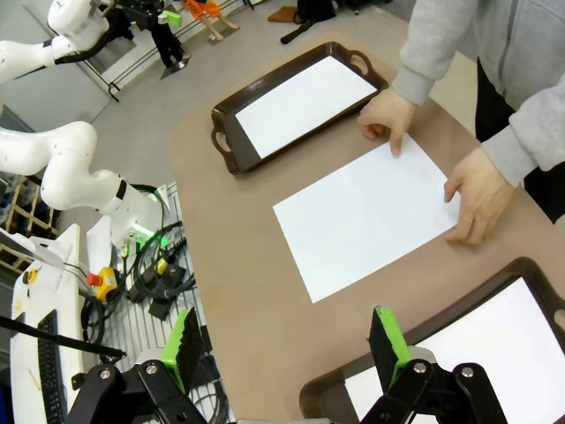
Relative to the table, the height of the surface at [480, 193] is 9.2 centimetres.
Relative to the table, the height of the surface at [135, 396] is 39.1 centimetres.
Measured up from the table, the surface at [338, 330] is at 0.0 centimetres.
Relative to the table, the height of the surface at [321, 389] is 1.6 centimetres.
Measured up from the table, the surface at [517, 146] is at 14.0 centimetres.
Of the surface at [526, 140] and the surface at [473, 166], the surface at [526, 140] is higher.
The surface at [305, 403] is 2.6 centimetres above the table.
